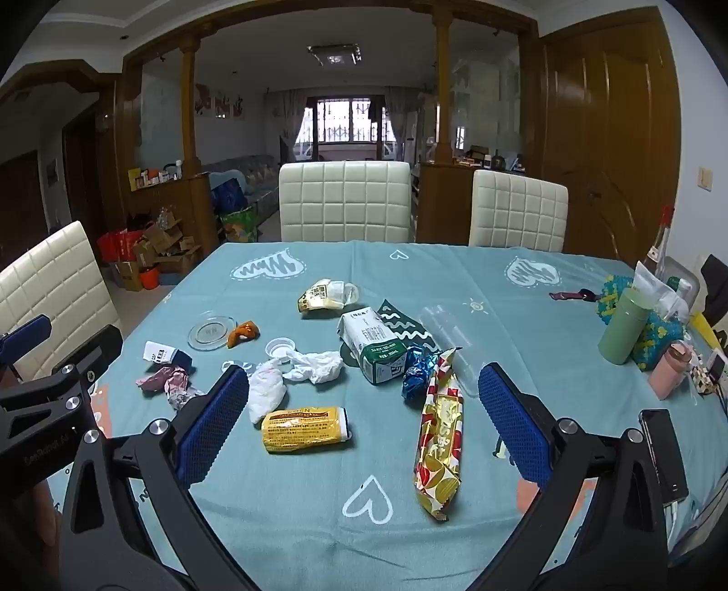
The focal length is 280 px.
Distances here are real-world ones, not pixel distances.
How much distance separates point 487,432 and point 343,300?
11.15 inches

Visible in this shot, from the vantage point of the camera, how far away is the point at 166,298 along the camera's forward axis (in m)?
0.479

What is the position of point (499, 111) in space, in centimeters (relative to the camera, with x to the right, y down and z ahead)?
(126.4, -167.0, 198.2)

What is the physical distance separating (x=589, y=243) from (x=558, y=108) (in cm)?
101.7

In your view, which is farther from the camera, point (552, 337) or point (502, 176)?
point (502, 176)

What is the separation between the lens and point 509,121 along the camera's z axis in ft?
6.121

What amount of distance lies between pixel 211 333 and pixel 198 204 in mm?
2141

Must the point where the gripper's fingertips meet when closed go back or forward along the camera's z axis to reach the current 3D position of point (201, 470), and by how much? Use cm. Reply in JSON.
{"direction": "back", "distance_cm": 6.6}

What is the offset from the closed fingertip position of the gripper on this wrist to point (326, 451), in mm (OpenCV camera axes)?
(-37, 121, 113)

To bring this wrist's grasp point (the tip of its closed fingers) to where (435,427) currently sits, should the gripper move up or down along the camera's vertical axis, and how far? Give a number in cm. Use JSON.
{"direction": "down", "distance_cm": 9.3}

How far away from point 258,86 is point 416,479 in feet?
19.868

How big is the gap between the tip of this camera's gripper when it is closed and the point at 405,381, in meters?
0.189

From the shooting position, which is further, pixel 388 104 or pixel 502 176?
pixel 388 104

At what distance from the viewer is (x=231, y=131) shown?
146.49 inches

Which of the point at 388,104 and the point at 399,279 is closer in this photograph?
the point at 399,279

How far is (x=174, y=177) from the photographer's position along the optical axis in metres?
1.924

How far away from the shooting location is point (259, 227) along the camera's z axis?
3.274 m

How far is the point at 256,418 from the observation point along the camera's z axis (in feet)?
0.842

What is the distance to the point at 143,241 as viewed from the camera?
1842mm

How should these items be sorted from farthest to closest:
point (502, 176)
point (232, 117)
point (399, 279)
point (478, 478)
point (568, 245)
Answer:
point (232, 117)
point (568, 245)
point (502, 176)
point (399, 279)
point (478, 478)

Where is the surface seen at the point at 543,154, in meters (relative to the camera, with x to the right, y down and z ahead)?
(1.366, -1.036, 1.615)

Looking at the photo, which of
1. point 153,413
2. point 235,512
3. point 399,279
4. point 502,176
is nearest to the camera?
point 235,512

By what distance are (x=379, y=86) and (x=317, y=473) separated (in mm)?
6121

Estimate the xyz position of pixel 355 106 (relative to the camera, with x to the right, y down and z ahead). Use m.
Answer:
(-0.168, -3.758, 4.796)

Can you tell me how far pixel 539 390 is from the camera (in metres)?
0.295

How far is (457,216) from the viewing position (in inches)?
78.51

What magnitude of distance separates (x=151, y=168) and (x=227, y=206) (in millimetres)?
958
